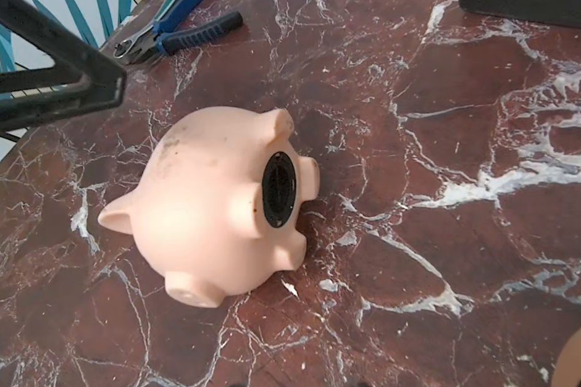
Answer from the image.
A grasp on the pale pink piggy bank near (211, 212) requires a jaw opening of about 0.105m.
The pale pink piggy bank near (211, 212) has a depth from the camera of 0.225m.
